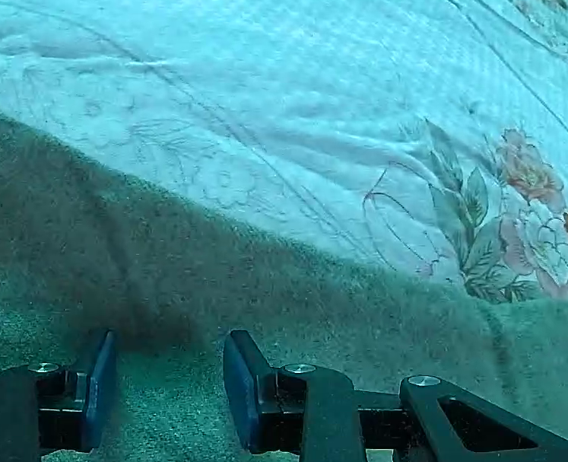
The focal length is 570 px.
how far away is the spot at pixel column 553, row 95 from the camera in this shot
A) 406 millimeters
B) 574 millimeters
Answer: A
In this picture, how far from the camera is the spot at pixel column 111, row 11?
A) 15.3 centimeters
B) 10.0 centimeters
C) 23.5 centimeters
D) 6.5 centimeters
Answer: C
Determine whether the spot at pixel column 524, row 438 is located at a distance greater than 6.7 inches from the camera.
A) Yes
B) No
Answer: B
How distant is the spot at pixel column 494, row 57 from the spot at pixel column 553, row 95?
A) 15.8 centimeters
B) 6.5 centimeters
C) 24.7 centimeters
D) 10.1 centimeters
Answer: B
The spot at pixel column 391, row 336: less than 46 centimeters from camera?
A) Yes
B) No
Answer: A
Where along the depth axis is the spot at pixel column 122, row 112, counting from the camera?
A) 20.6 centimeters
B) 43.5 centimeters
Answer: A
